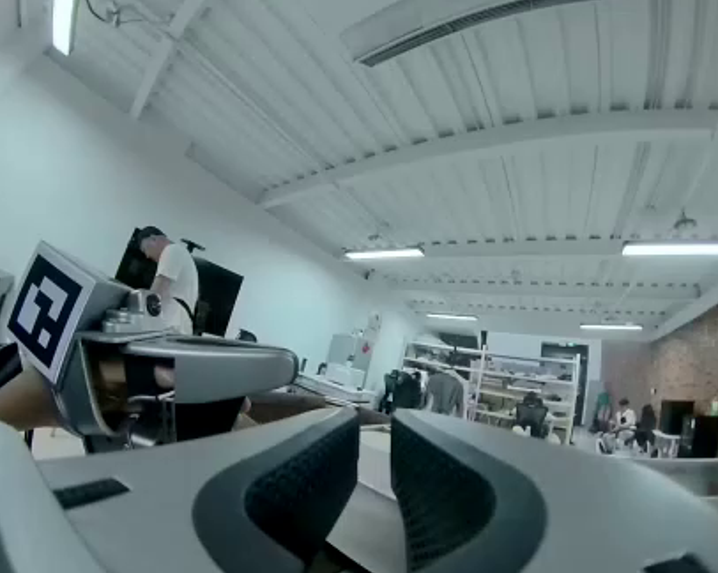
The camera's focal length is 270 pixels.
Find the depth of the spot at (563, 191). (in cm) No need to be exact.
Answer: 181 cm
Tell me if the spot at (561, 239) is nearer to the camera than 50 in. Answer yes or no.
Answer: No
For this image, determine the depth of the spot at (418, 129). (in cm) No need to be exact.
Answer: 175 cm
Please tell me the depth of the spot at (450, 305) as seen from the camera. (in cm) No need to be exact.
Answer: 444 cm
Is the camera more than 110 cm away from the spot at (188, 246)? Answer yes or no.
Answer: Yes
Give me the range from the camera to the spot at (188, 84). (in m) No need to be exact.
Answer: 1.66 m
